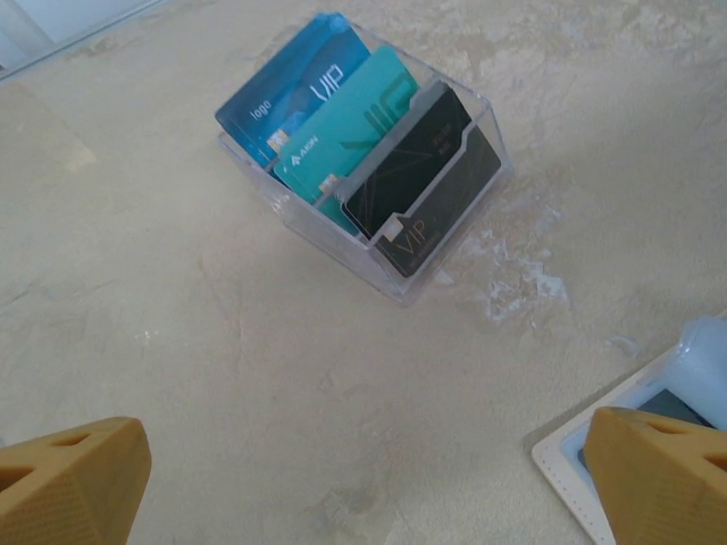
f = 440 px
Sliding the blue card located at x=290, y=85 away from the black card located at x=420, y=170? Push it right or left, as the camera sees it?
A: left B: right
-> A: left
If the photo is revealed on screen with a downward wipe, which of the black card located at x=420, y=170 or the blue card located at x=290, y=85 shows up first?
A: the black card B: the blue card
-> B: the blue card
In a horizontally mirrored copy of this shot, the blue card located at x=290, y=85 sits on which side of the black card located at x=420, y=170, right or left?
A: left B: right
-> B: right
